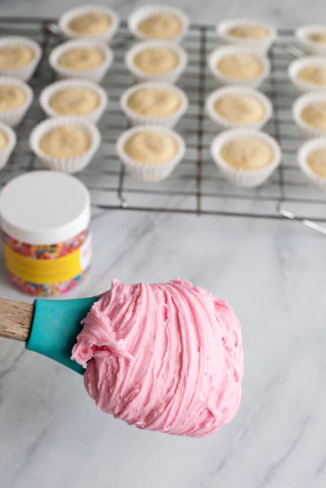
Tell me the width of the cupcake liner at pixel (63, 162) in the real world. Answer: 4.9 cm
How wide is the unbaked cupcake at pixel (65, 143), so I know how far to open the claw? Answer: 4.9 cm
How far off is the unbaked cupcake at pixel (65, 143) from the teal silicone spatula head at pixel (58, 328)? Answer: 19.4 cm
